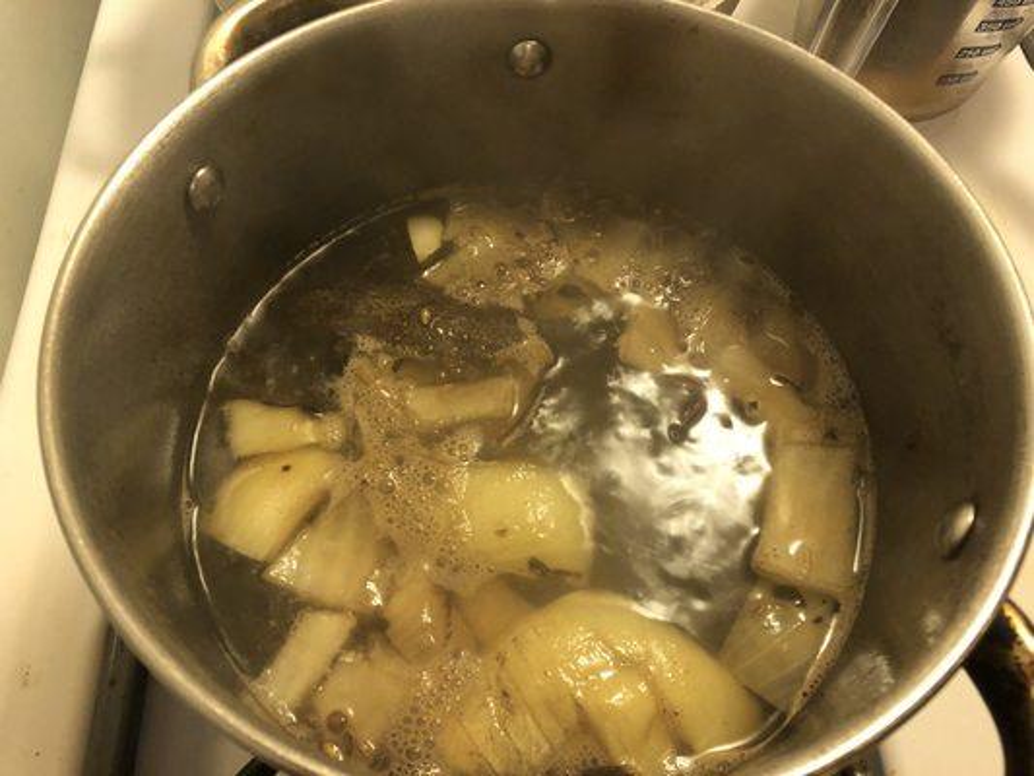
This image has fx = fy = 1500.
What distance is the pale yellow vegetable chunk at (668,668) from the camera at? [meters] 0.389
